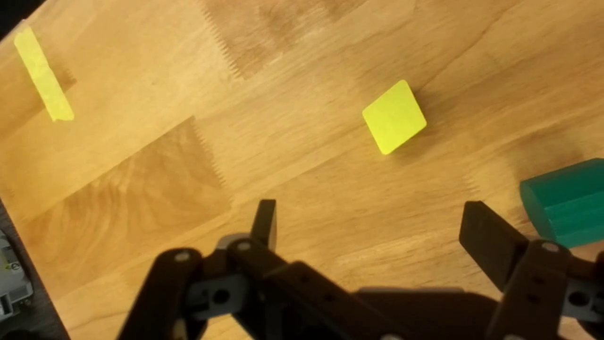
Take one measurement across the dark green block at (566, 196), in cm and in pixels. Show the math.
Real size ≈ 4.0 cm
Endpoints: (560, 169), (579, 245)
Size in pixels = √((579 - 560)² + (245 - 169)²) = 78 px
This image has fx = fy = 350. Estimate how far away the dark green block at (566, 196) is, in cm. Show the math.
Depth = focal length · real size / size in pixels = 350 · 4.0 / 78 = 17.9 cm
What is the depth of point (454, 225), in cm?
22.0
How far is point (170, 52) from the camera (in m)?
0.264
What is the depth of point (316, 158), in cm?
24.0
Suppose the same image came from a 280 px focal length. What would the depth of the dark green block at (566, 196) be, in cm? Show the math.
Depth = focal length · real size / size in pixels = 280 · 4.0 / 78 = 14.4 cm
